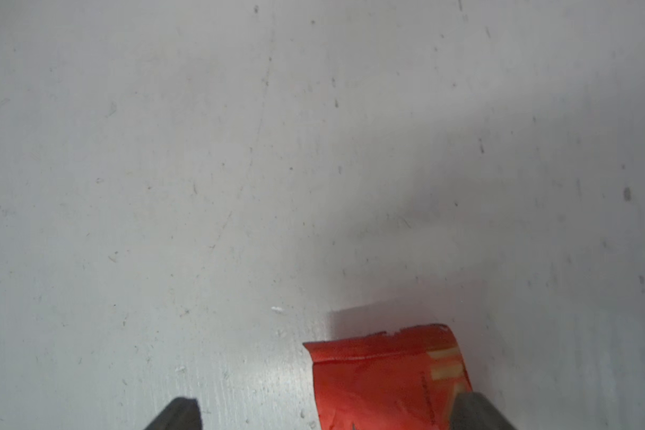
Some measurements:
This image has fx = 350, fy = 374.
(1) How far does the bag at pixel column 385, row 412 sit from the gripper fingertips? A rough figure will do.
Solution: 4 cm, roughly.
